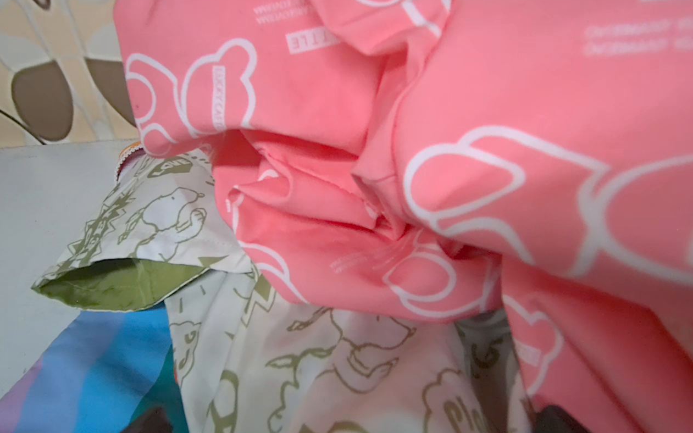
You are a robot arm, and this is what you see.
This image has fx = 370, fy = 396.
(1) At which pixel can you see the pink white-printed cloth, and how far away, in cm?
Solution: (x=528, y=123), 6.7cm
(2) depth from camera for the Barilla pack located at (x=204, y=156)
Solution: I don't see a Barilla pack.
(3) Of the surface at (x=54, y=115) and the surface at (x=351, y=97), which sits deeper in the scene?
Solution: the surface at (x=54, y=115)
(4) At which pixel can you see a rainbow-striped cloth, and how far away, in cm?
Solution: (x=54, y=409), 19.4cm
